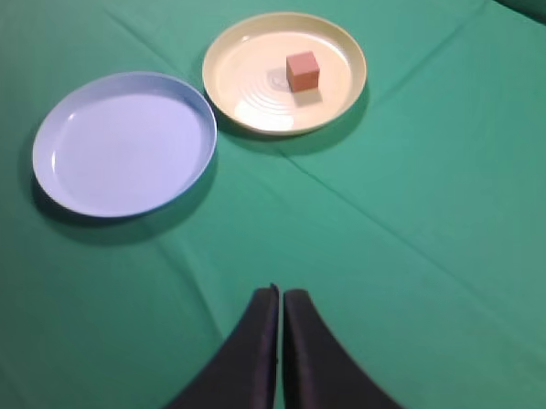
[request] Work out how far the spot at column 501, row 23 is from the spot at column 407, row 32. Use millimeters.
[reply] It's about 119 mm.
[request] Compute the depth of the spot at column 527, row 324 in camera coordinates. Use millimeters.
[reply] About 385 mm.
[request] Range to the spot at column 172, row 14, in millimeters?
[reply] Its depth is about 600 mm.
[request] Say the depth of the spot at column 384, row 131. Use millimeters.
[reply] 492 mm from the camera.
